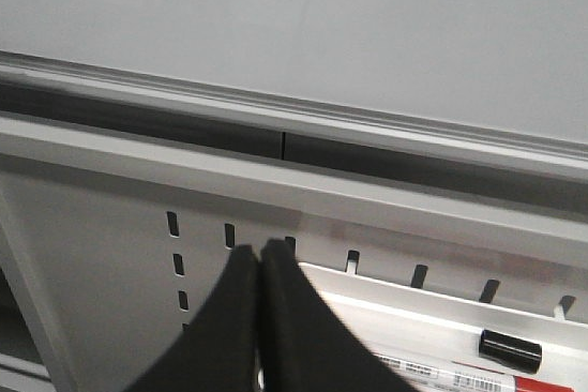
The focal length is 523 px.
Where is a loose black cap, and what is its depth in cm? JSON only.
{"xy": [510, 349], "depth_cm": 31.3}
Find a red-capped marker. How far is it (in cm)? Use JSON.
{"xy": [472, 381], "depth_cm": 29.9}
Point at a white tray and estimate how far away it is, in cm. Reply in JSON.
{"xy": [429, 324], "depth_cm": 33.2}
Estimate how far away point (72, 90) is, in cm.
29.5
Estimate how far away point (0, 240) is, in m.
0.401
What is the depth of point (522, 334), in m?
0.327
